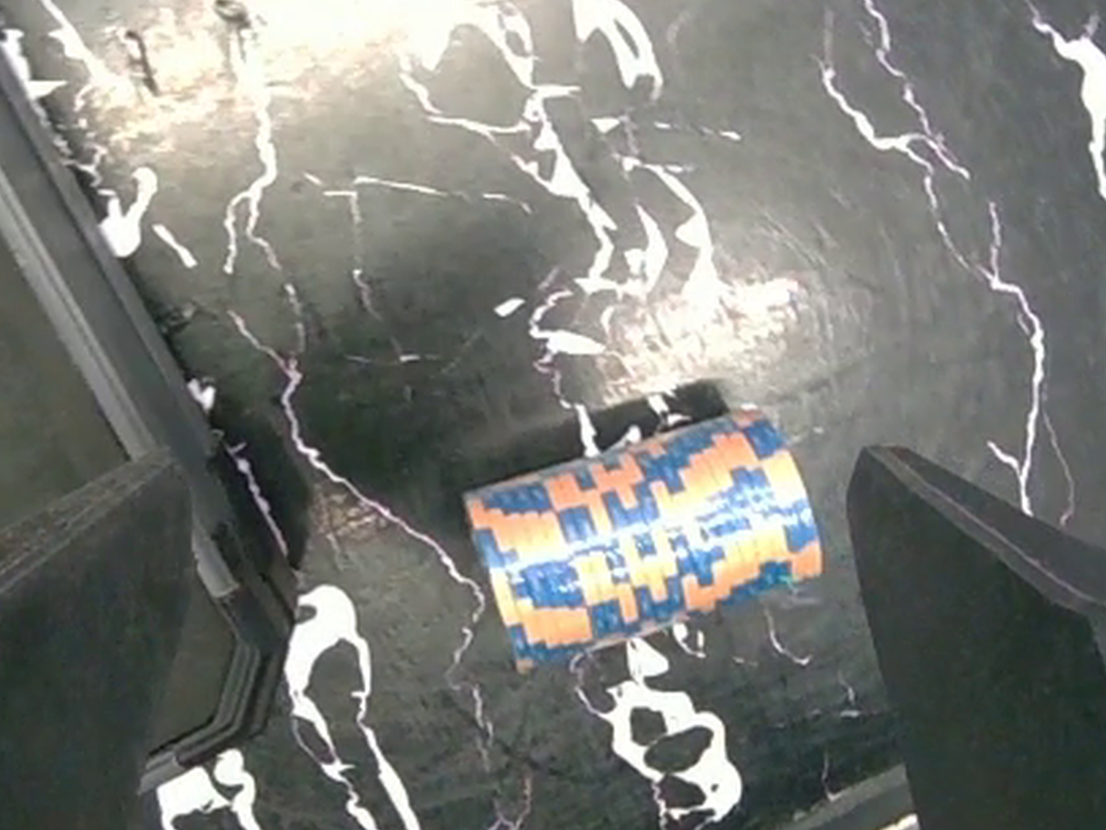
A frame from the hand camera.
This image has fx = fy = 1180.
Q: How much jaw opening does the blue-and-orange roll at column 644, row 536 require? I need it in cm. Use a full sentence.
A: The span of the blue-and-orange roll at column 644, row 536 from edge to edge is 4 centimeters.
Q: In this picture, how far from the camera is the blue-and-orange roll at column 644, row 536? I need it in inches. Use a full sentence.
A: The z-distance from the camera to the blue-and-orange roll at column 644, row 536 is 9 inches.
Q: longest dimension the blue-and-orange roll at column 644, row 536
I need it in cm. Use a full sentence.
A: The physical length of the blue-and-orange roll at column 644, row 536 comes to roughly 7 centimeters.
